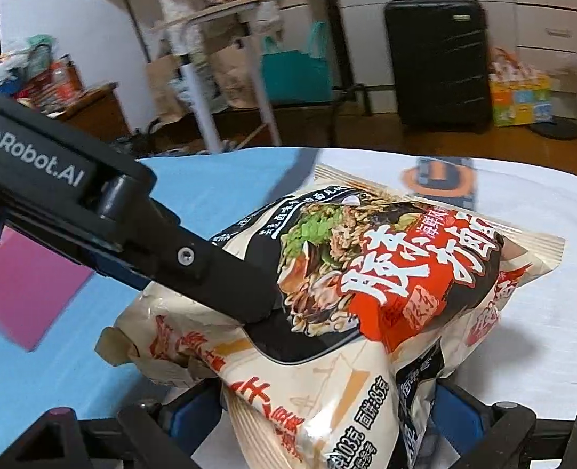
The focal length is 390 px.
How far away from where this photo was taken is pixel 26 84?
1.187m

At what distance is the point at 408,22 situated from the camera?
1.194m

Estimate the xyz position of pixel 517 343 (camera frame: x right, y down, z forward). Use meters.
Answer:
(0.139, 0.063, 0.205)

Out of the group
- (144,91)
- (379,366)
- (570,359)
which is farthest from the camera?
(144,91)

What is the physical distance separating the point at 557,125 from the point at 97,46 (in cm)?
199.9

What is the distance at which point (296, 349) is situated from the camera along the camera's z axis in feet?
0.370

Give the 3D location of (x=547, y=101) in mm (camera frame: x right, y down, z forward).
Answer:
(1002, -575, 1272)

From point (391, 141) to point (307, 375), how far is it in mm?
1450

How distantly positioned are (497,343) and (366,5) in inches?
60.95

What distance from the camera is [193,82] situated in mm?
1007

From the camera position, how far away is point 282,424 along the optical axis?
97mm

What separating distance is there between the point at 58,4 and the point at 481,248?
1.916 metres

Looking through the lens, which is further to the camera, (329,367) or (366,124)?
(366,124)

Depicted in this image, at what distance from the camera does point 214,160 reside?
0.577m

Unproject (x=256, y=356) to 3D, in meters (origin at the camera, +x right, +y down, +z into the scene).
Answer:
(-0.010, 0.037, 0.115)

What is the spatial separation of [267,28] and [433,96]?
77.2 cm

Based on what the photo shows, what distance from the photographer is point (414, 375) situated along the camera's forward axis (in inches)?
4.61

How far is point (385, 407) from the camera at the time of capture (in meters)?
0.099

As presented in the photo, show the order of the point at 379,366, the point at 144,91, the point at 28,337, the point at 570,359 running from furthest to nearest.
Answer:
the point at 144,91 > the point at 28,337 > the point at 570,359 > the point at 379,366

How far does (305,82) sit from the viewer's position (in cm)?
146.1

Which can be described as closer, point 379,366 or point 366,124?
point 379,366

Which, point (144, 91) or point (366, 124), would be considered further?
point (144, 91)

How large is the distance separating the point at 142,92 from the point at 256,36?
2.203 ft
